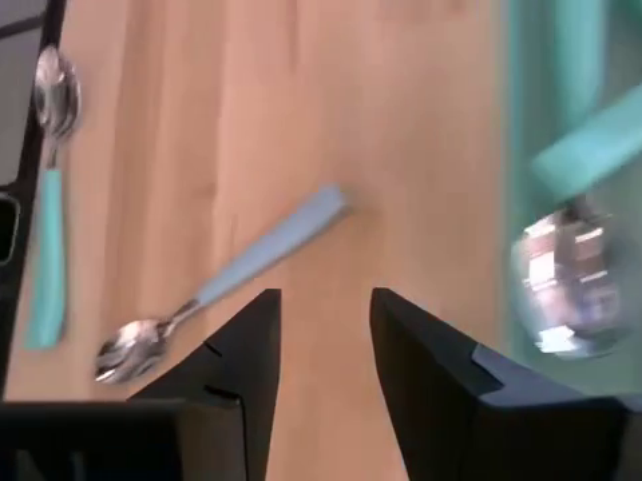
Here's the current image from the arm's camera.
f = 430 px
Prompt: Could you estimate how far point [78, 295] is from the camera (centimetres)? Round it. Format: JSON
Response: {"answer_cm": 25}

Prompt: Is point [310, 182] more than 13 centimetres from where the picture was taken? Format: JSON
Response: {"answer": true}

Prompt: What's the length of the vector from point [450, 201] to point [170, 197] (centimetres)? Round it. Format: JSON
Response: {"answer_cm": 15}

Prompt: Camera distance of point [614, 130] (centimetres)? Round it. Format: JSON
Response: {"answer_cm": 15}

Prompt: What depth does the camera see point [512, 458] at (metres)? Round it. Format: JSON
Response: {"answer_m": 0.05}

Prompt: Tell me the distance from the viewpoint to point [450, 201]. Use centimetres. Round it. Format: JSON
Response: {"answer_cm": 19}

